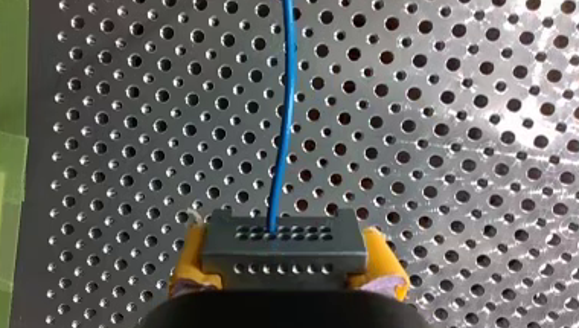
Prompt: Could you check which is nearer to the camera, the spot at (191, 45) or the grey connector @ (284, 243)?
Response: The grey connector @ (284, 243).

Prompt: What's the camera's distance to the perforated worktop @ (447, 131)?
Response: Approx. 29.4 cm.

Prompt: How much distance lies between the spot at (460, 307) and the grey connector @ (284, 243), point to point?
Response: Approx. 23.4 cm.

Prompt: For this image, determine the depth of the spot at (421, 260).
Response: Approx. 30.4 cm.

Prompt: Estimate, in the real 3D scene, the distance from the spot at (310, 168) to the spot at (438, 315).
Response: Approx. 13.2 cm.

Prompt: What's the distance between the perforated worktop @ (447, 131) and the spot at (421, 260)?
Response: Approx. 8.5 cm.

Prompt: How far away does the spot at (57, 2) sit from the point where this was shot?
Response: Approx. 29.9 cm.

